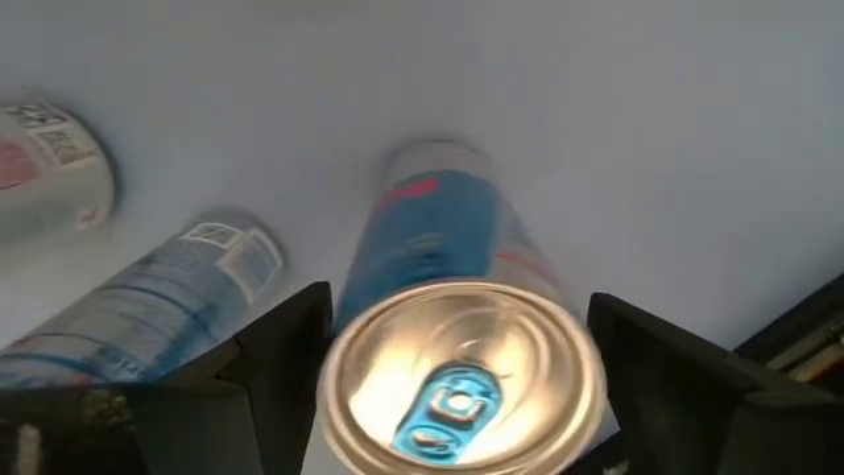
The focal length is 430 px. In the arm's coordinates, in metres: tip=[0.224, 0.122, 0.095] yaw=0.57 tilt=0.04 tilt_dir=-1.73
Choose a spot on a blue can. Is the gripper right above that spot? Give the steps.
Blue can: at (455, 356)
Where the gripper would land: (468, 314)
Gap right in the picture: about -0.004 m
Gap up in the picture: about 0.005 m, after correcting for the viewing angle (in raw pixels, the point is below the landing spot)
Picture right, in the arm's axes = (cos(yaw), sin(yaw)) = (cos(0.57), sin(0.57)) = (0.842, 0.540)
Picture up, in the arm's axes = (-sin(yaw), cos(yaw)) = (-0.540, 0.842)
Move = gap right * picture right + gap up * picture up = -0.004 * (0.842, 0.540) + 0.005 * (-0.540, 0.842) = (-0.006, 0.002) m
Goal = tip + move = (0.224, 0.122) + (-0.006, 0.002) = (0.218, 0.124) m
Distance to move = sqrt((-0.006)^2 + 0.002^2) = 0.006 m
Lined up (within 0.02 m)? 0.006 < 0.02, so yes
